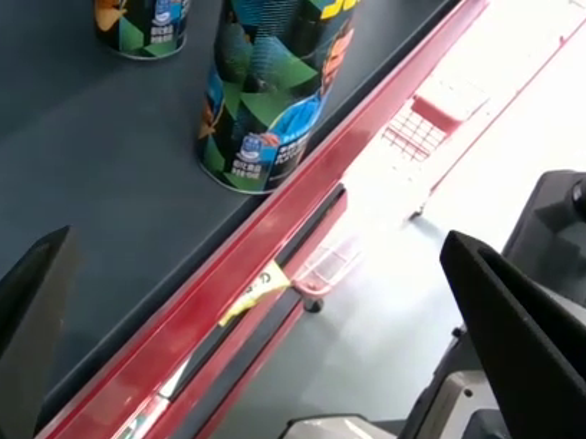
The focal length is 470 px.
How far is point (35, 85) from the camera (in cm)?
29.8
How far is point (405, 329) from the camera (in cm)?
137.7
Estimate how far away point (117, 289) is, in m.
0.235
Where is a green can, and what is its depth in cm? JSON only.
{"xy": [283, 38], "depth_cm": 20.1}
